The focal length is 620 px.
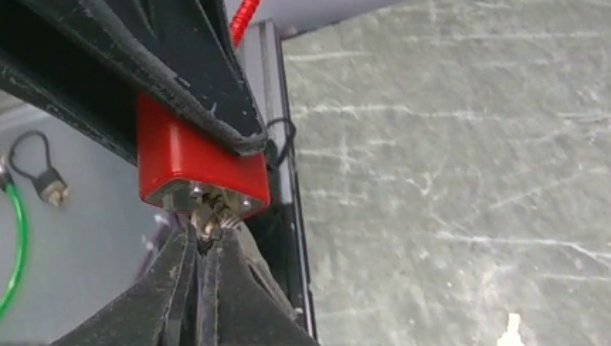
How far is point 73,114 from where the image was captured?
0.149 meters

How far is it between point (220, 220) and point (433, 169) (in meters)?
0.472

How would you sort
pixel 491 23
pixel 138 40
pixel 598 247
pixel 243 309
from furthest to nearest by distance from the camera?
1. pixel 491 23
2. pixel 598 247
3. pixel 138 40
4. pixel 243 309

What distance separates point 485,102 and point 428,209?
12.8cm

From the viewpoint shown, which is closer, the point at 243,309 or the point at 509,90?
the point at 243,309

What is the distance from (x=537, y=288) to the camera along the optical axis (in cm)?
51.3

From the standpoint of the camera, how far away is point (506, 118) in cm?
60.7

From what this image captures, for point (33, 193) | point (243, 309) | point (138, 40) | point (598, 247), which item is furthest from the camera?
point (33, 193)

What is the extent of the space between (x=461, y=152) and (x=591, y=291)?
166 mm

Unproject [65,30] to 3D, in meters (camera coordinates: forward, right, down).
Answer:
(0.129, -0.052, -0.031)

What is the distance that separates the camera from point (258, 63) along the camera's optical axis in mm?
746

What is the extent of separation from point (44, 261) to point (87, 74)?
0.584m

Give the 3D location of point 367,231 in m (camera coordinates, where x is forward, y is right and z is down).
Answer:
(0.583, 0.056, 0.054)

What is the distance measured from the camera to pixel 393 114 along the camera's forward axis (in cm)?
65.0

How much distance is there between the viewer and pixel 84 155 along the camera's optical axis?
0.747 meters

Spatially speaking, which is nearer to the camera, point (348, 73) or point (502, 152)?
point (502, 152)

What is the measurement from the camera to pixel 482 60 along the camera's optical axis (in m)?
0.655

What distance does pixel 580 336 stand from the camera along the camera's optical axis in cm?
48.5

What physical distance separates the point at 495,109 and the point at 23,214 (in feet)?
1.776

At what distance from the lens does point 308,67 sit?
72.4 cm

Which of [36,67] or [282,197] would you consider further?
[282,197]

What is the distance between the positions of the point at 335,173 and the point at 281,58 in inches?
7.40

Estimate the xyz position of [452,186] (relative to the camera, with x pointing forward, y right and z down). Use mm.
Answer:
(584, 133, 12)
